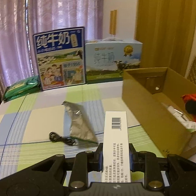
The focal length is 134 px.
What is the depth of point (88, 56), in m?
0.552
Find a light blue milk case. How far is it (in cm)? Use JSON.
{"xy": [112, 59], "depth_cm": 59.3}
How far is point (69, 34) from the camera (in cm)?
46.1
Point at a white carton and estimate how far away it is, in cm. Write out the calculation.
Position in the image: (116, 141)
Edges: (103, 147), (129, 147)
Apparent span = 129 - 103 = 26 px
Real span ≈ 2.5 cm
Distance = focal length × real span / apparent span = 134 × 2.5 / 26 = 12.9 cm
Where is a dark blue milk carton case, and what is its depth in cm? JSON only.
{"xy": [60, 58], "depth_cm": 51.2}
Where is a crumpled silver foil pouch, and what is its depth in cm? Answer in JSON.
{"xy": [80, 124], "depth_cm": 35.5}
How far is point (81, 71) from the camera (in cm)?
58.5
